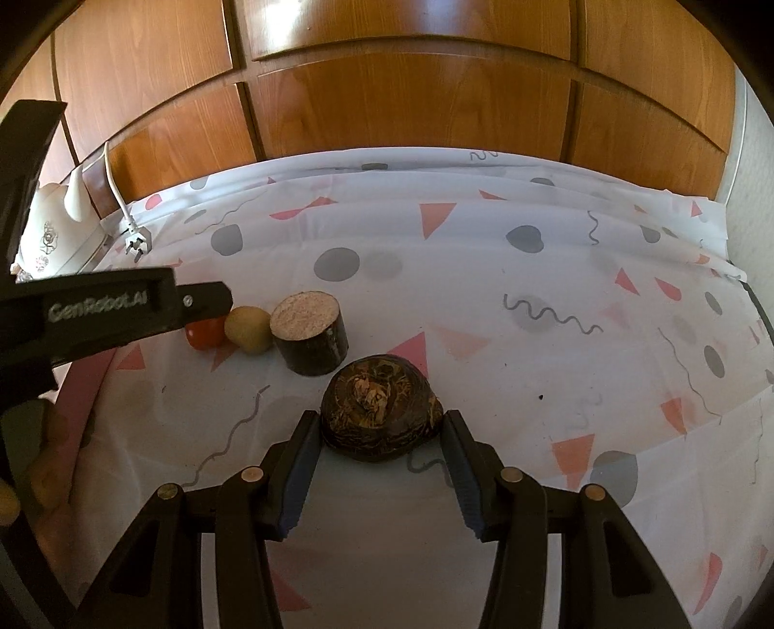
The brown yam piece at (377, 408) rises 0.024 meters from the table.
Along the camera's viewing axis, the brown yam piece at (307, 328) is 0.129 meters out.
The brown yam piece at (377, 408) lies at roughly 0.103 meters from the camera.
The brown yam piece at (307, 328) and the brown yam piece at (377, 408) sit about 0.050 meters from each other.
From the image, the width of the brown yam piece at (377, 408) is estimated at 0.046 meters.
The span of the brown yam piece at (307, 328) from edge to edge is 0.032 meters.
